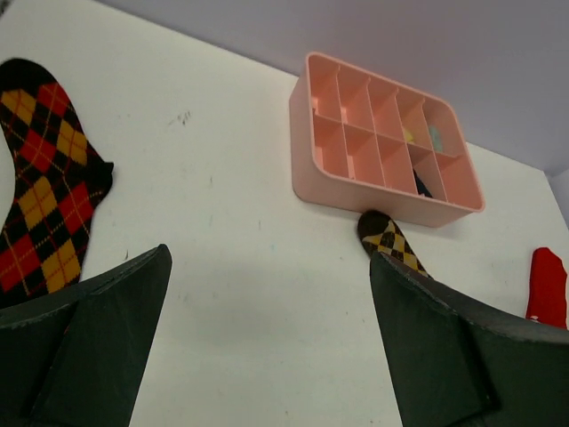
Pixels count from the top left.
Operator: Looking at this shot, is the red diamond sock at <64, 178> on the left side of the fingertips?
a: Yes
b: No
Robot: a: Yes
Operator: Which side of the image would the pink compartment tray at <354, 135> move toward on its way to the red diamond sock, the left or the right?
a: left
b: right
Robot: a: left
